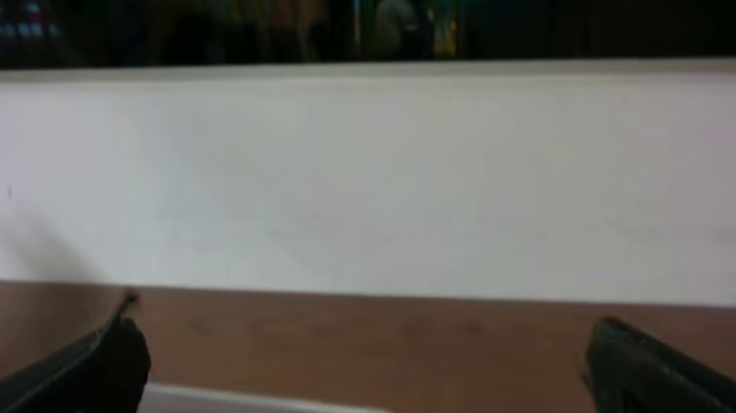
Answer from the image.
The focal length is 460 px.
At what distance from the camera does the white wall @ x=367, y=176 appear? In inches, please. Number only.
28.1
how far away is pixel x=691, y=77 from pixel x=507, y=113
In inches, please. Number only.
9.9
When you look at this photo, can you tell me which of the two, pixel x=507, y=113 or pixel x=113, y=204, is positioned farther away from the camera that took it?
pixel x=113, y=204
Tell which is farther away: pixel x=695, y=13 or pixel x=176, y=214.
pixel x=176, y=214
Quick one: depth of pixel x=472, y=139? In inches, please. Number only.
26.8
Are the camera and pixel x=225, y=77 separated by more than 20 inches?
Yep.
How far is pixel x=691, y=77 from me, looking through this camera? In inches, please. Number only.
24.6
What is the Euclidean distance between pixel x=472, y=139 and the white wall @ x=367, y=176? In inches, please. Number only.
6.6
